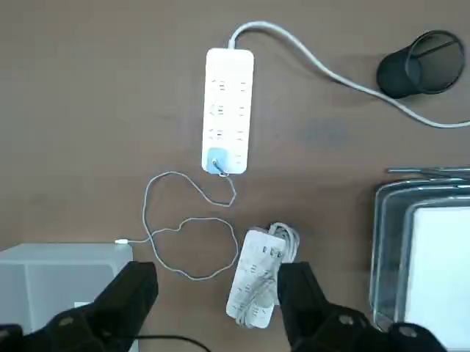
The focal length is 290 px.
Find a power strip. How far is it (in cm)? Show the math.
Location: (229, 66)
Opposite edges: (224, 171), (230, 49)
Size in pixels = sqrt((230 - 224)**2 + (171 - 49)**2) = 122 px
Physical size ~ 20.9 cm
Depth = focal length * physical size / size in pixels = 290 * 20.9 / 122 = 49.7 cm
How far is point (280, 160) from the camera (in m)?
0.532
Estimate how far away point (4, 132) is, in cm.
52.0
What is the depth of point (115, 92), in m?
0.510
